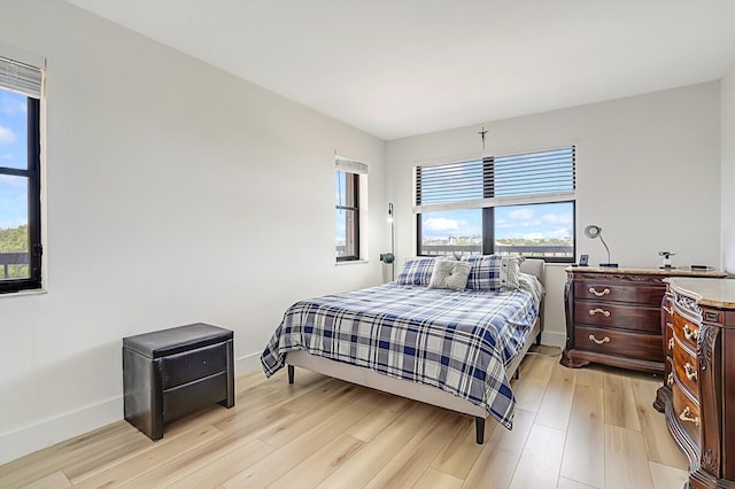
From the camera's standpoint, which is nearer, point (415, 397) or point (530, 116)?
point (415, 397)

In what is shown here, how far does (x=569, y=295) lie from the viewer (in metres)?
3.36

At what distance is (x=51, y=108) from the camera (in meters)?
2.09

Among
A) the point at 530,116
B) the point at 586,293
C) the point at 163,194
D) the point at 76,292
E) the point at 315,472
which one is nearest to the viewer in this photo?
the point at 315,472

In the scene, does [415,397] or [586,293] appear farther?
[586,293]

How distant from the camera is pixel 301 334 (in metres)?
2.75

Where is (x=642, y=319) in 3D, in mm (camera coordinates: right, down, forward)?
(2288, 626, 3018)

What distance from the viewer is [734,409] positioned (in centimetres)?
147

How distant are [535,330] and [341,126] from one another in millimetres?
3086

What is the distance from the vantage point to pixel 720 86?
10.4ft

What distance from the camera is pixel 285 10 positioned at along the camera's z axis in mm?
2182

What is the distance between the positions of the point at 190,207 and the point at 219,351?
113 centimetres

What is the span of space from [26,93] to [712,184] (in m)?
5.11

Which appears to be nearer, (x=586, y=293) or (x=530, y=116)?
(x=586, y=293)

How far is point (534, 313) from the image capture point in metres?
3.28

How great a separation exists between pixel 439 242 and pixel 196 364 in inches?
131

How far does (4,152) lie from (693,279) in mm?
4059

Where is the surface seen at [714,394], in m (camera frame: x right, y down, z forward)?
(1.45, 0.62, 1.51)

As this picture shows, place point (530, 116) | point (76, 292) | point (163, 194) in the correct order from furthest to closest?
1. point (530, 116)
2. point (163, 194)
3. point (76, 292)

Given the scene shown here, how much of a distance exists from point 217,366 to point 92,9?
236 cm

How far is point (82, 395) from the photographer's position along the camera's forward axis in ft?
7.23

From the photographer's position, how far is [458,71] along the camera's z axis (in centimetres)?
299

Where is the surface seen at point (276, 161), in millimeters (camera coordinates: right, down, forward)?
(-878, -801, 3490)
